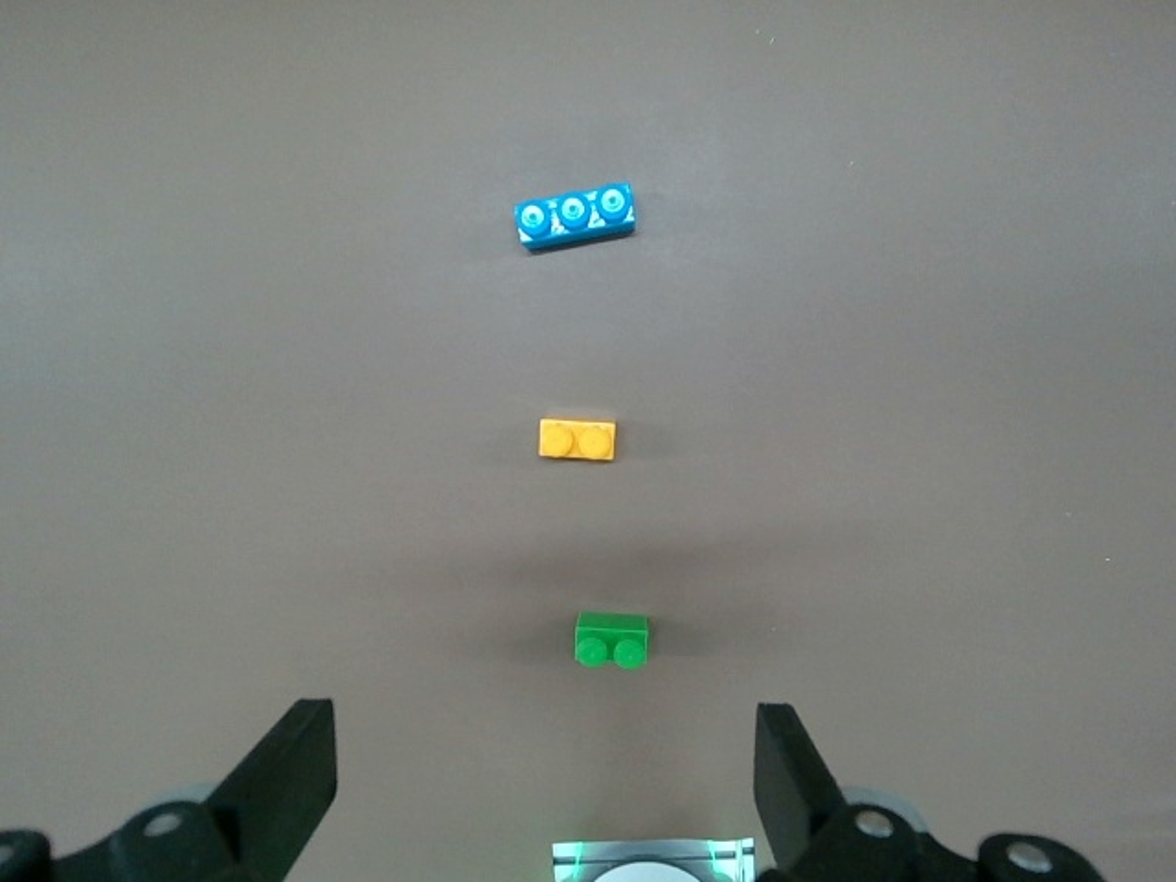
Please estimate the real-world length of the green two-stud brick at <612, 640>, taking its longest visible dimension. Reply in plain English.
=> close to 0.07 m
Let's figure out how wide the green two-stud brick at <612, 640> is. Reply in plain English.
=> Maybe 0.04 m.
Report the depth value at the green two-stud brick at <612, 640>. Reply in plain English.
=> That's 0.62 m.
I'm wondering how far the yellow block at <577, 440> is from the blue three-stud brick at <574, 215>. Reply in plain English.
=> About 0.18 m.
